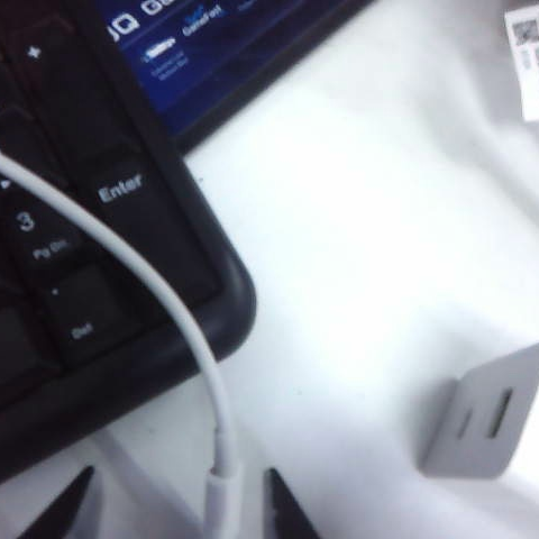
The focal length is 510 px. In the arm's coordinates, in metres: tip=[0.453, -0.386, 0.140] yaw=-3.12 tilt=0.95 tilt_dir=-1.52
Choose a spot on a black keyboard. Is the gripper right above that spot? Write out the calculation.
Black keyboard: pixel (10, 339)
Spot straight below the gripper: (197, 485)
Error right in the image: about -0.035 m
Error up in the image: about 0.025 m
Image right, in the arm's axes = (cos(yaw), sin(yaw)) = (cos(-3.12), sin(-3.12)) = (-1.000, -0.022)
Image up, in the arm's axes = (-sin(yaw), cos(yaw)) = (0.022, -1.000)
Move = error right * image right + error up * image up = -0.035 * (-1.000, -0.022) + 0.025 * (0.022, -1.000) = (0.036, -0.024) m
Goal = tip + move = (0.453, -0.386) + (0.036, -0.024) = (0.489, -0.410) m
Length of the move = sqrt(0.036^2 + (-0.024)^2) = 0.043 m
Lined up (within 0.02 m)? 0.043 >= 0.02, so no
